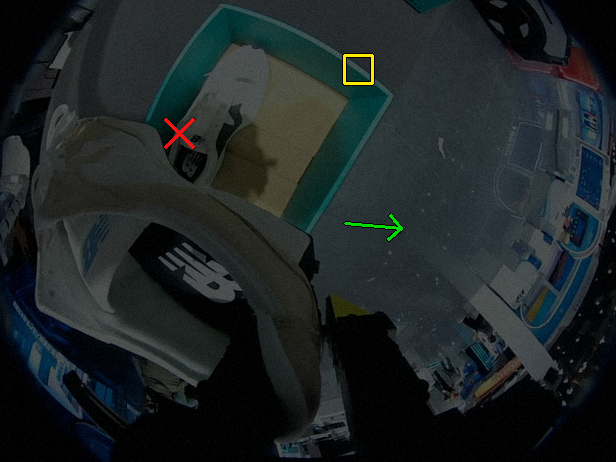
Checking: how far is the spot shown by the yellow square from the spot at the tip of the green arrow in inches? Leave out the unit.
64.4
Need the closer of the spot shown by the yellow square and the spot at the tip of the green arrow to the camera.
spot shown by the yellow square
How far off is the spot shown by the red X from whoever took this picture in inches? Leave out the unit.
9.4
